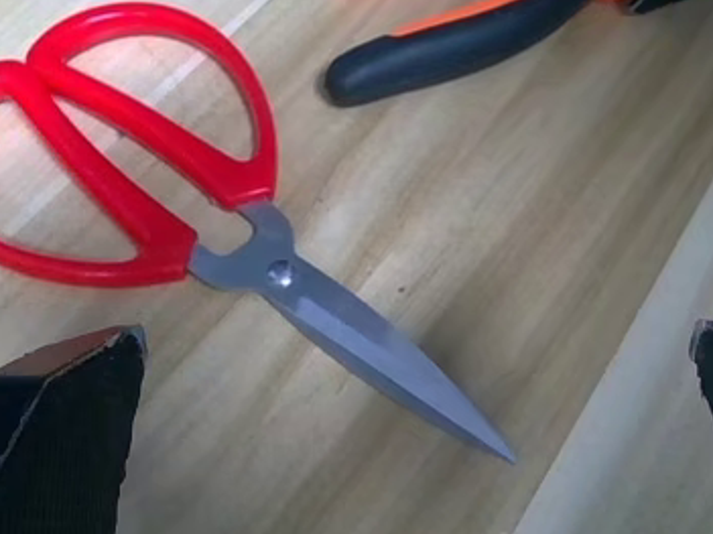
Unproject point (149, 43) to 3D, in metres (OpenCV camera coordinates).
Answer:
(-0.061, -0.065, 0.234)

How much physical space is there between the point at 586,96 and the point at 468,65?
0.04 m

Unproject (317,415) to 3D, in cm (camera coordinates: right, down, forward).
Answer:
(-0.9, 3.5, 18.6)

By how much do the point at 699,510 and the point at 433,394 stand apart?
0.208 feet

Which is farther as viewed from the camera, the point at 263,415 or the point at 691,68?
the point at 691,68

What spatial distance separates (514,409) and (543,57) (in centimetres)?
11.4

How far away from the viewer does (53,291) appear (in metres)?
0.19

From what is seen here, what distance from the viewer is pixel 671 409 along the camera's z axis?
190 millimetres

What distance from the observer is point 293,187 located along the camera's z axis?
8.40 inches

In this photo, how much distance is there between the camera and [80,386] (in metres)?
0.08

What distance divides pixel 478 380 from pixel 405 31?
96 millimetres

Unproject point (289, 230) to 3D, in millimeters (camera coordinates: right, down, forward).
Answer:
(-17, -9, 198)

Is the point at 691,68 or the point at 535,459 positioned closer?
the point at 535,459

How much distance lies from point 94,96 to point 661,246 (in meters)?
0.16

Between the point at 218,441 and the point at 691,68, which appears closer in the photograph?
the point at 218,441

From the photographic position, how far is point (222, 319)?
195mm

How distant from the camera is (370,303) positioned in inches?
7.80

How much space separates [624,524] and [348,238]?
9.5 centimetres

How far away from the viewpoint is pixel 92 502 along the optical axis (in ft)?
0.27

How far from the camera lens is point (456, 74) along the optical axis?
0.725 ft

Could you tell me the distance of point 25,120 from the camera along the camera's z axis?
0.713 feet
